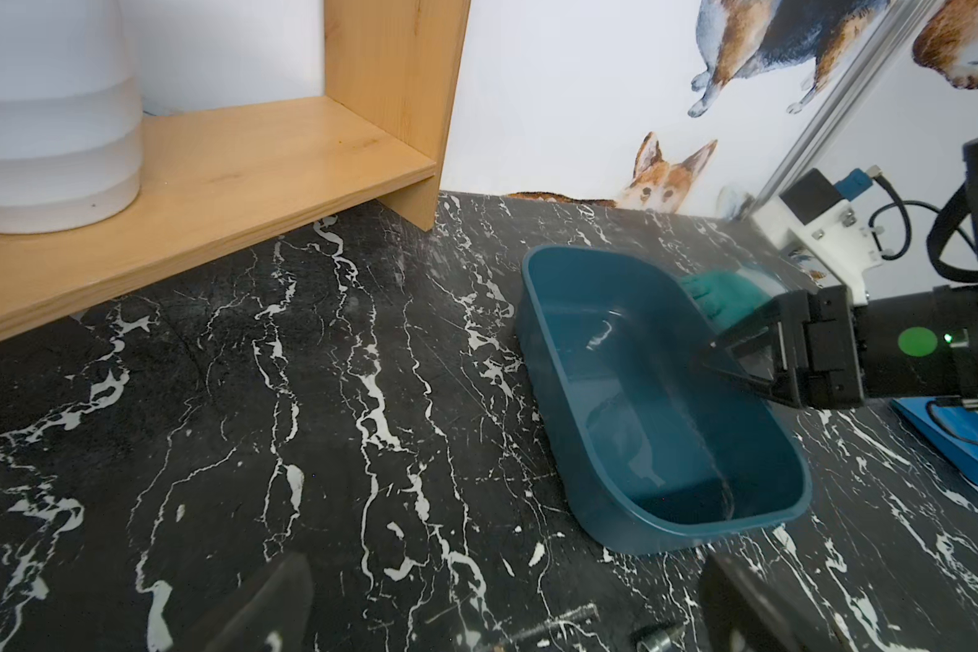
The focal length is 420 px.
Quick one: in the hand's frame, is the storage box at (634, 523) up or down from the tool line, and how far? Down 98 mm.
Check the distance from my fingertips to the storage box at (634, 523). About 153 mm.
